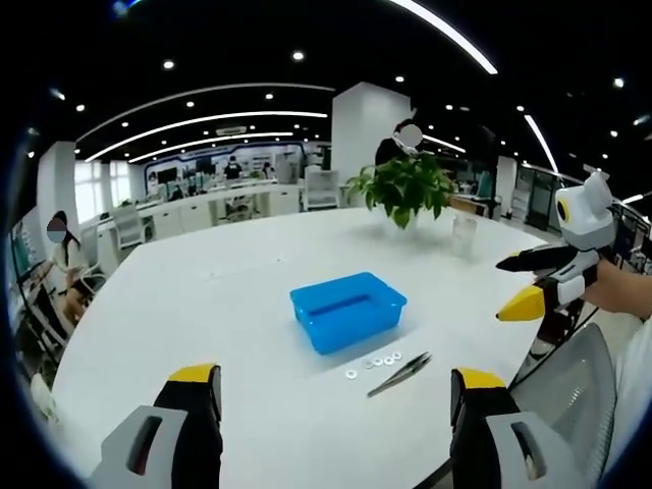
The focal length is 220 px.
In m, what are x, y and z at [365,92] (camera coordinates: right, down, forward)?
(0.394, -2.521, 2.380)

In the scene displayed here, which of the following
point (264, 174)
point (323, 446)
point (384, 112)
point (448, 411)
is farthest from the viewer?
point (264, 174)

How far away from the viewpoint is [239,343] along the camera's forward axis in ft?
1.008

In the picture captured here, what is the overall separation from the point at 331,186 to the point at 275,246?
2.265 metres

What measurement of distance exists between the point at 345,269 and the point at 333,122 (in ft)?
11.979

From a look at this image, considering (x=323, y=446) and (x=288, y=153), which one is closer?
(x=323, y=446)

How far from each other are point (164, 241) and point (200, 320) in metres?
0.731

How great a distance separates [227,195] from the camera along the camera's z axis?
7.905ft

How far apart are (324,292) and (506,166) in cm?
664.6

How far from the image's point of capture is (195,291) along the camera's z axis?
431 mm

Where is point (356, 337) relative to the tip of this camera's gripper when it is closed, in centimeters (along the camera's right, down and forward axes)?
(2.4, 5.4, 20.2)

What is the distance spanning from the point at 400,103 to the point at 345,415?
381.4cm

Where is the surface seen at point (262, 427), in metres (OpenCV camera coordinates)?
(-0.088, 0.189, 0.186)

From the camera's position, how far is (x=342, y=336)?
30.0 cm

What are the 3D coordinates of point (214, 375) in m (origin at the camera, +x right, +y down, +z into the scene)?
(-0.058, 0.052, 0.080)

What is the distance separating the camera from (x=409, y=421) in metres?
0.197

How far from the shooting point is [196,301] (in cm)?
40.0

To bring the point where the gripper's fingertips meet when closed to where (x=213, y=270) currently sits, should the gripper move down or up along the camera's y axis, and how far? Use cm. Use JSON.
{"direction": "up", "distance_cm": 4.3}

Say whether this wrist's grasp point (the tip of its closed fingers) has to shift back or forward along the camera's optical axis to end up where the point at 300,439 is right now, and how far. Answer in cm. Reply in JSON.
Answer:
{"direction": "forward", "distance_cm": 6.3}

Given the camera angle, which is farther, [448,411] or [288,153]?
[288,153]

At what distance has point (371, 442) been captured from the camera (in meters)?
0.176

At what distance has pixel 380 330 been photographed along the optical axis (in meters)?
0.343

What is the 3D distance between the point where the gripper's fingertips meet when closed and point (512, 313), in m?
0.152

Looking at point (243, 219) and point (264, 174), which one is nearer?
point (243, 219)

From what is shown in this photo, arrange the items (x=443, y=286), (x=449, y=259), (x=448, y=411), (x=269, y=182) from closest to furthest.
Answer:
(x=448, y=411), (x=443, y=286), (x=449, y=259), (x=269, y=182)

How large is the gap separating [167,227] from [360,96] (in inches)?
125.89

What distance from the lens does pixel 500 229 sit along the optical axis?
1.064 meters
